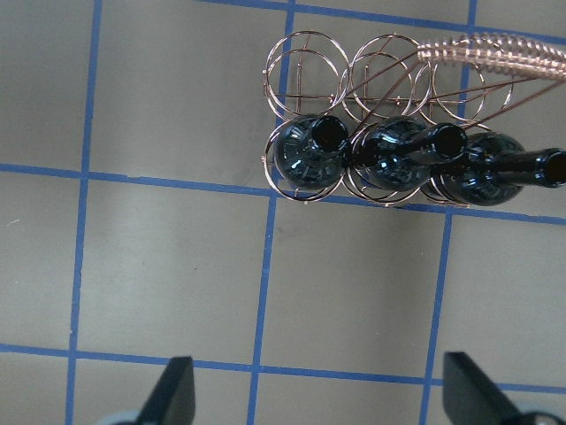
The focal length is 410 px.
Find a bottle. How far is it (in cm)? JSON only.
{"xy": [311, 143], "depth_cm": 28.6}
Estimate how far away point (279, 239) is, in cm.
54.4
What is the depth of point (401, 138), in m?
0.361
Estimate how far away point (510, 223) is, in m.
0.555
